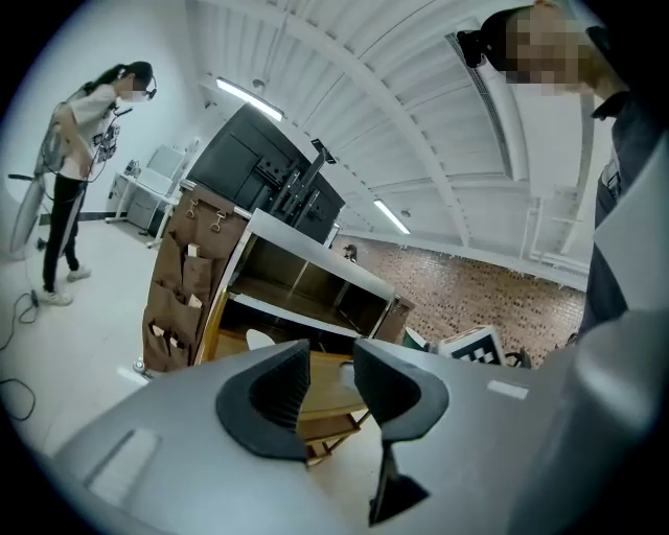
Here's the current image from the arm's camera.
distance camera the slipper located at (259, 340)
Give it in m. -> 0.48 m
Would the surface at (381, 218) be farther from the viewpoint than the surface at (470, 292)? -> yes
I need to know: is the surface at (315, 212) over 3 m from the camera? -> no
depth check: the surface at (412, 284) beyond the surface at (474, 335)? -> yes
